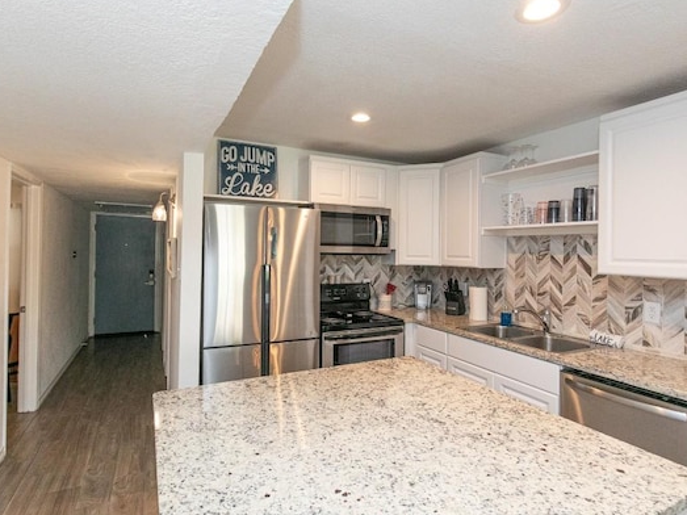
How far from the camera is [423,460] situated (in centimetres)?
110

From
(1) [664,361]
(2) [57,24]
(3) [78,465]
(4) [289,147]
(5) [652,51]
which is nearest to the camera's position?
(2) [57,24]

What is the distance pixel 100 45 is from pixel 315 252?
2.09 metres

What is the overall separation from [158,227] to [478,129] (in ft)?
18.3

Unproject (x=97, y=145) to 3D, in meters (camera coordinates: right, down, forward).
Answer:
(-1.41, -0.64, 2.34)

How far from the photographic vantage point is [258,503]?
0.91 m

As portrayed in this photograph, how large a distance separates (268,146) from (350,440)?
110 inches

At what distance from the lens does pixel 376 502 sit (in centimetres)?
92

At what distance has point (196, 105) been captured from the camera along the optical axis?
1.69 meters

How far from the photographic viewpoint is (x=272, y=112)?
2.66 metres

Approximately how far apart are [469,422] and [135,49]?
1.55 metres

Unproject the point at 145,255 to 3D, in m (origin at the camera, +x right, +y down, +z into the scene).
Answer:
(-3.40, -0.04, 7.03)

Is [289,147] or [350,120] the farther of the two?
[289,147]

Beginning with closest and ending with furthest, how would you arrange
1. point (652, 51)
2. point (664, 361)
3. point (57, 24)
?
point (57, 24)
point (652, 51)
point (664, 361)

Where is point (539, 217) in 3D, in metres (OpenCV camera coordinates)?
(1.39, -0.29, 2.95)

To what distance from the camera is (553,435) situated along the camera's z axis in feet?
4.17

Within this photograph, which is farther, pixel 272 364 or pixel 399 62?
pixel 272 364

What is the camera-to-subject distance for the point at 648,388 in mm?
1903

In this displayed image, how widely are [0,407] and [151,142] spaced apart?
2.13 m

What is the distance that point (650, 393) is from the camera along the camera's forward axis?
75.1 inches

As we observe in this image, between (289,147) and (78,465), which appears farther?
(289,147)

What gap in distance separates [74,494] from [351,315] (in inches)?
86.3

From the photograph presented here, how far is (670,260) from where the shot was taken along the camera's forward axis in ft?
6.76
